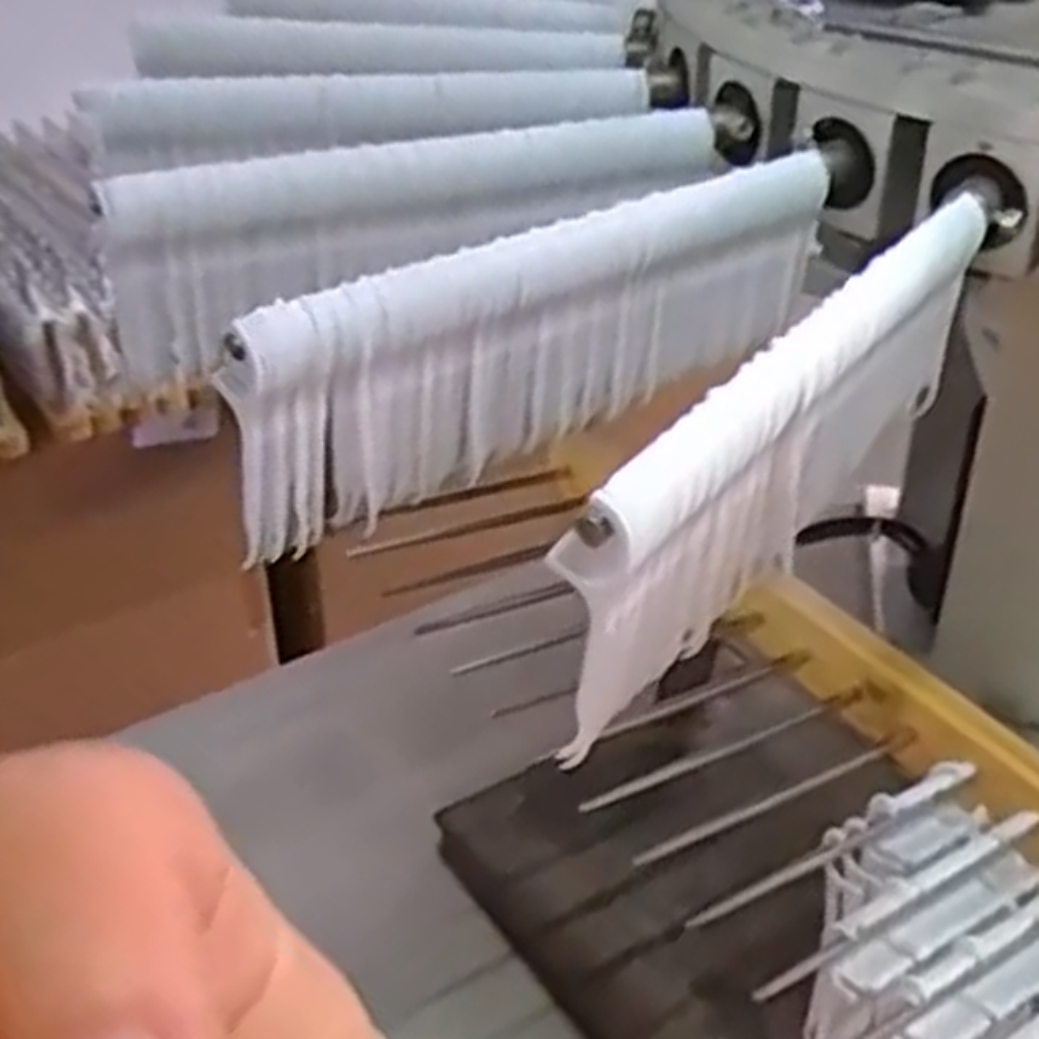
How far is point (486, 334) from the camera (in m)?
0.37
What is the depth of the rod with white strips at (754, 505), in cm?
33.5
